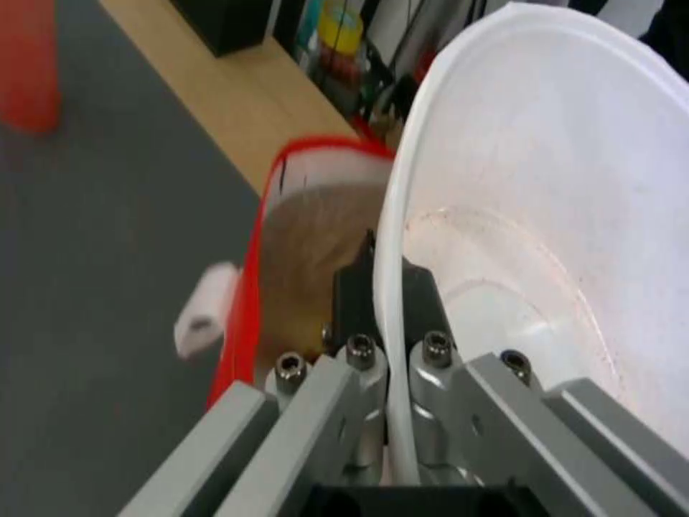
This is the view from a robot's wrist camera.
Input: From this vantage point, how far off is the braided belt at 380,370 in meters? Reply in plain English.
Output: I can't see the braided belt here.
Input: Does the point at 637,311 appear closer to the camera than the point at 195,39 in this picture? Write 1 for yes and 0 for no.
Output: 1
